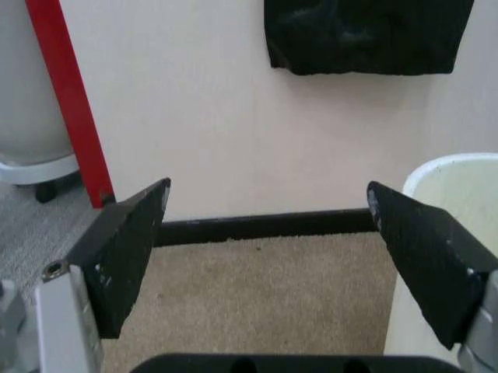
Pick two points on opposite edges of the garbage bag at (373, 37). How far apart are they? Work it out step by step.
Actual size ≈ 31.8 cm
Edges: (266, 37), (461, 37)
Apparent size = 461 − 266 = 195 px
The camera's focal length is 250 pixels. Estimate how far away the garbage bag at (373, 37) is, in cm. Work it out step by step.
Distance = focal length × actual size ÷ apparent size = 250 × 31.8 ÷ 195 = 40.8 cm
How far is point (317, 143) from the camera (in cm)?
54.8
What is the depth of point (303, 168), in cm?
57.0
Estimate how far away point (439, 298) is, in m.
0.084
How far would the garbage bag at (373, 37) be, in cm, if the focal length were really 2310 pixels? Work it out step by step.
Distance = focal length × actual size ÷ apparent size = 2310 × 31.8 ÷ 195 = 376.7 cm
